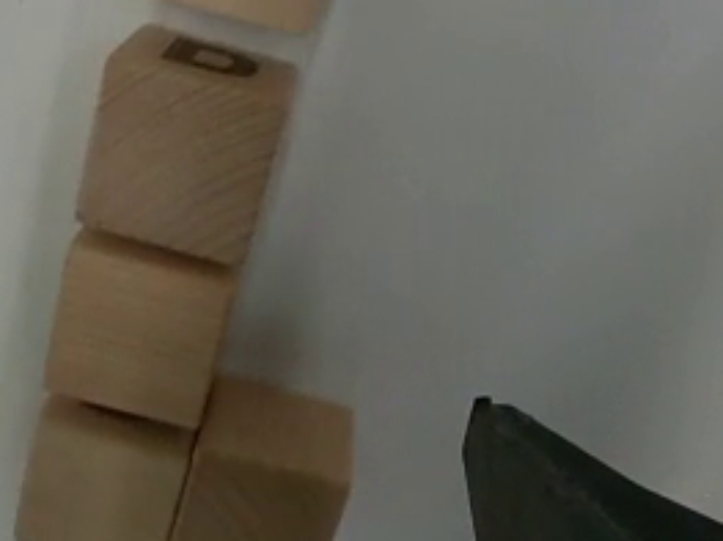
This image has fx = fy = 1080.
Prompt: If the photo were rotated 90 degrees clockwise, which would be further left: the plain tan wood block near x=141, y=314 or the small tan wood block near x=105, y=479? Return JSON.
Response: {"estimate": "the small tan wood block"}

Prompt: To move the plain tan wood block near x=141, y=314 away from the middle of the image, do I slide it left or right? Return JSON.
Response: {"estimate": "left"}

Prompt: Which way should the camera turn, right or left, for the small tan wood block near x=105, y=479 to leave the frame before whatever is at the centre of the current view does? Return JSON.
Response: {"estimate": "right"}

